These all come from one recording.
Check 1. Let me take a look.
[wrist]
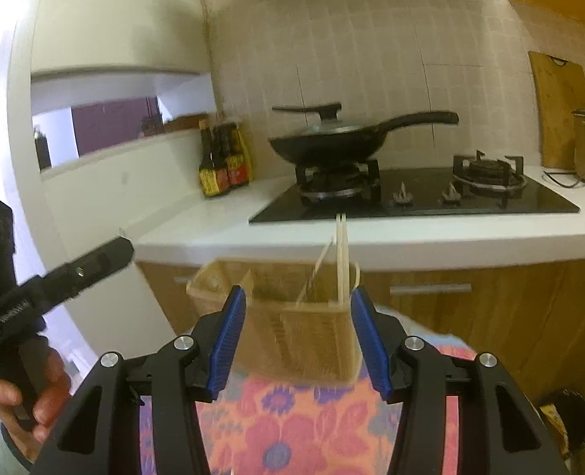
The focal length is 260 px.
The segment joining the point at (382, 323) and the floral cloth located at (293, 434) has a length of 9 inches.
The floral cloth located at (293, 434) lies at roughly 9 inches from the camera.
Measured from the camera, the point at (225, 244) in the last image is 19 inches away.
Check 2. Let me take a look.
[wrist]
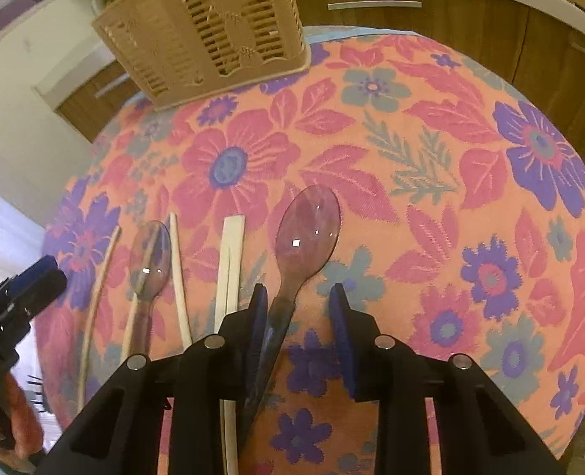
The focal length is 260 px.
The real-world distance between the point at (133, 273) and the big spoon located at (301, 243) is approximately 5 inches.
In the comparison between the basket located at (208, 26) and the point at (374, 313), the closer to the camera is the point at (374, 313).
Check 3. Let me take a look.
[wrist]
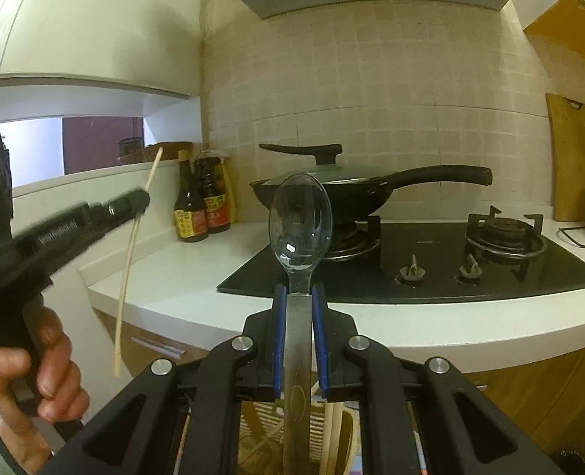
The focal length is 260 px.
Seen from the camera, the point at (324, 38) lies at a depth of 26 inches.
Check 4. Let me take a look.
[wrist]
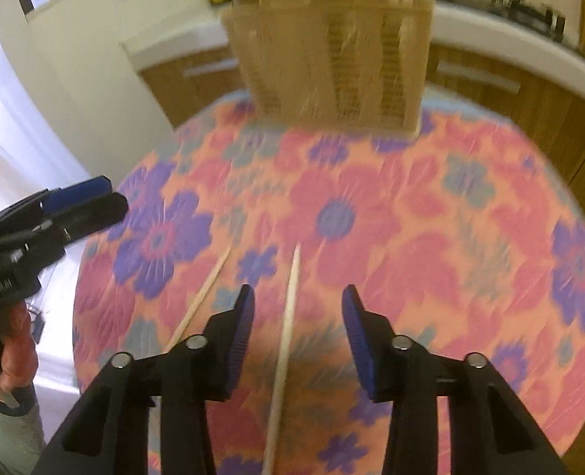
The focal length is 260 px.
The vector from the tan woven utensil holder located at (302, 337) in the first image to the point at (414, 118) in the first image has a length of 16 inches.
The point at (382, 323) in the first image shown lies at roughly 4 inches from the camera.
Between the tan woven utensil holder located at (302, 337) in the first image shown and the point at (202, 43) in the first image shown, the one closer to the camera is the tan woven utensil holder located at (302, 337) in the first image shown.
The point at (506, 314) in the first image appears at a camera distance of 14 inches.
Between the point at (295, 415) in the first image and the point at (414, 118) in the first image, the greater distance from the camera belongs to the point at (414, 118) in the first image.
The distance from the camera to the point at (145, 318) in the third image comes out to 15 inches.
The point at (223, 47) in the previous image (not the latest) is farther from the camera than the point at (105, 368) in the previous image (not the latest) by 12 inches.
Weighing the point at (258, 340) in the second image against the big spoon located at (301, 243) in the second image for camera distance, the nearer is the point at (258, 340) in the second image.
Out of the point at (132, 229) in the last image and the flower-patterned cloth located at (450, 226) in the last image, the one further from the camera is the point at (132, 229) in the last image.
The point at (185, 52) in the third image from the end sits 7 inches from the camera.
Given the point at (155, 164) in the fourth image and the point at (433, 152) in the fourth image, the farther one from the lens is the point at (155, 164) in the fourth image.
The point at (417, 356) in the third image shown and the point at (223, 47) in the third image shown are 43 inches apart.
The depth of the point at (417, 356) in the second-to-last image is 10 inches.
